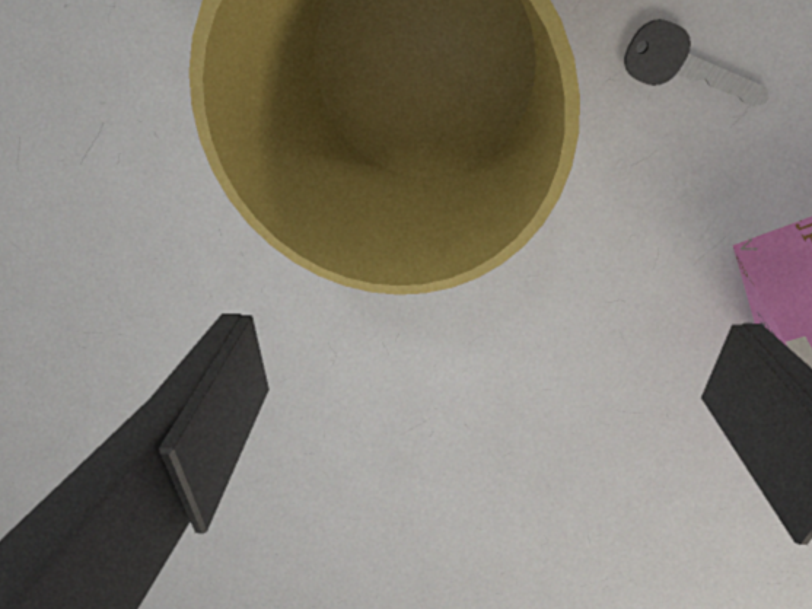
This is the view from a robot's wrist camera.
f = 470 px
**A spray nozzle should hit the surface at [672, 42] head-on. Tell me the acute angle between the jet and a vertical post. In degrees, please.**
0

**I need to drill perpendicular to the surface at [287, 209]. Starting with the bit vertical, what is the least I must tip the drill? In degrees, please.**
90

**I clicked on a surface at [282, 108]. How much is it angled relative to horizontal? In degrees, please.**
90

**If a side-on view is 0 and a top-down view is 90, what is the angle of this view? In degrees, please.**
52

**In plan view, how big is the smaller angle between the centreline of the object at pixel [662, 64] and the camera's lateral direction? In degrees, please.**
17

